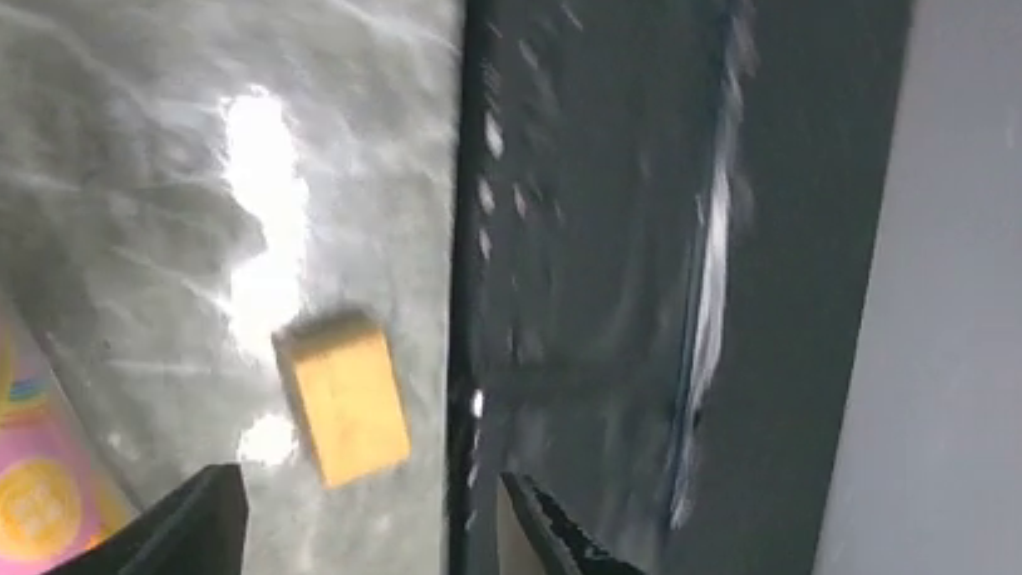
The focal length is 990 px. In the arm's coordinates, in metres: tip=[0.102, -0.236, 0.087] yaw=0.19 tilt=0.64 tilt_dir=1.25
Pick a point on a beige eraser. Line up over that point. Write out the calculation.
Beige eraser: pixel (342, 370)
Where the gripper would land: (262, 344)
Offset right in the picture ~ 0.015 m
Offset up in the picture ~ -0.005 m
Picture right, in the arm's axes = (cos(yaw), sin(yaw)) = (cos(0.19), sin(0.19)) = (0.982, 0.189)
Picture up, in the arm's axes = (-sin(yaw), cos(yaw)) = (-0.189, 0.982)
Move = offset right * picture right + offset up * picture up = 0.015 * (0.982, 0.189) + (-0.005) * (-0.189, 0.982) = (0.016, -0.002) m
Goal = tip + move = (0.102, -0.236) + (0.016, -0.002) = (0.118, -0.238) m
Distance to move = sqrt(0.016**2 + (-0.002)**2) = 0.016 m
Already lined up (within 0.02 m)? 0.016 < 0.02, so yes
